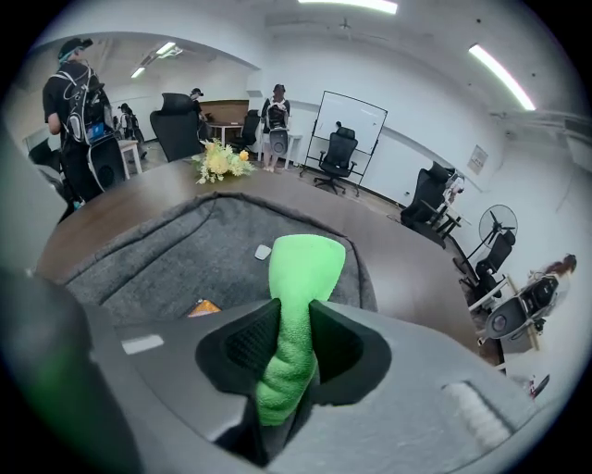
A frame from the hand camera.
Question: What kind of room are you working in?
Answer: An office or workroom

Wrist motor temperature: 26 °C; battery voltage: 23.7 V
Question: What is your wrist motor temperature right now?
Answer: 26 °C

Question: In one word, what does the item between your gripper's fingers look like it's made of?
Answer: Fabric

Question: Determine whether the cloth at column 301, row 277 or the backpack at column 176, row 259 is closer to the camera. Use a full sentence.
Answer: Between the backpack at column 176, row 259 and the cloth at column 301, row 277, the nearer to the camera turns out to be the cloth.

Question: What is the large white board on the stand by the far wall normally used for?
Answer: It is used for writing or drawing on with markers that can be wiped off.

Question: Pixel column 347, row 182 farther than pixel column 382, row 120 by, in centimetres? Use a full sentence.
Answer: The depth of pixel column 347, row 182 exceeds that of pixel column 382, row 120 by 106.9 centimeters.

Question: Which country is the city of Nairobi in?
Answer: Kenya

